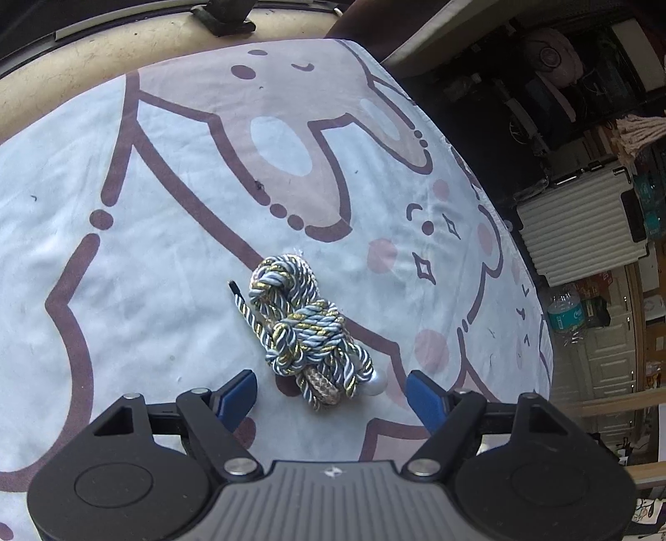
Estimate depth: the spot at (301, 151). Use meters. Number only. Answer: 0.224
Depth-wise, the spot at (232, 94) or the spot at (259, 448): which comes first? Answer: spot at (259, 448)
What's the range from the camera to the spot at (117, 241), in meters? Number only. Answer: 0.133
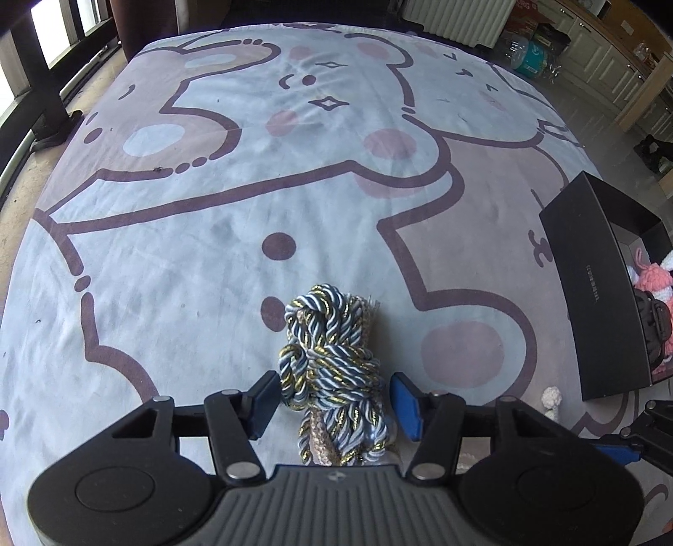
Estimate depth: the spot at (417, 421). Use meters. Number only. Answer: 0.100
Depth-wise, the spot at (395, 171) or the spot at (509, 116): which comes first? Answer: spot at (395, 171)
What's the range from the camera to the spot at (426, 146), in meters? Number only. Answer: 0.243
